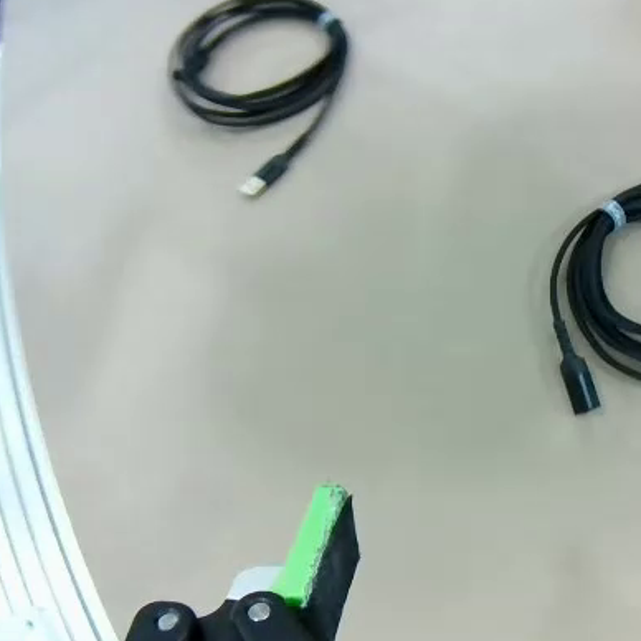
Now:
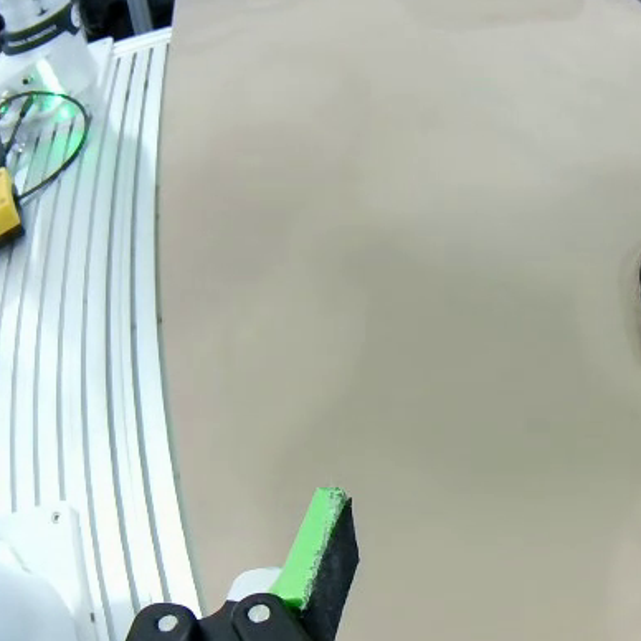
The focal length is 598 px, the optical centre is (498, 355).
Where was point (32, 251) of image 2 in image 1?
out of view
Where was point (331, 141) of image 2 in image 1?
[171, 179]
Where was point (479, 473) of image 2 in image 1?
[393, 582]
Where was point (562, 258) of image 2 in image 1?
[454, 286]
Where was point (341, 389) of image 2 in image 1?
[233, 510]
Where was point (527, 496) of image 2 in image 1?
[448, 598]
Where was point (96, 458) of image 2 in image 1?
[48, 555]
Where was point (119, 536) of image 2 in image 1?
[91, 630]
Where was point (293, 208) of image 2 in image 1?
[143, 285]
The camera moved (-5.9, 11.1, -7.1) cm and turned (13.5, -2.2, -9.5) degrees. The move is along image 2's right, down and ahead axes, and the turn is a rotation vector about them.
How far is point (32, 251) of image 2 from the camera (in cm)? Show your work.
Match in image 1: out of view, so can't triangulate
Estimated depth ≈ 54.7 cm
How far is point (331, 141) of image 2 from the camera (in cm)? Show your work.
Match in image 1: (171, 179)
Lens distortion: too large to triangulate
Estimated depth ≈ 47.0 cm
